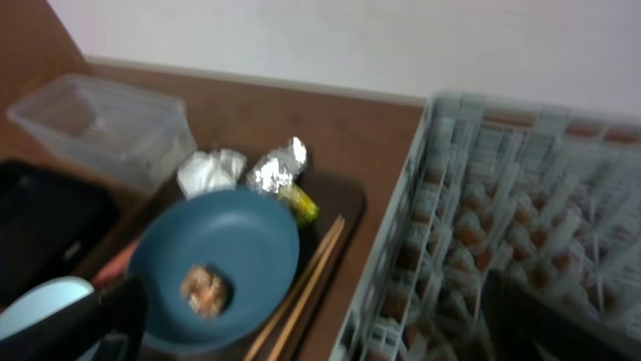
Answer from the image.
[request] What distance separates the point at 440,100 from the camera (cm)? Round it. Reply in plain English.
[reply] The depth is 44 centimeters.
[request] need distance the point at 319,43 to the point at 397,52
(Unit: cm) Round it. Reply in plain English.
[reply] approx 14 centimeters
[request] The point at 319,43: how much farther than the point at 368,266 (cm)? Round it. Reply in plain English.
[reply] Roughly 31 centimeters farther from the camera.
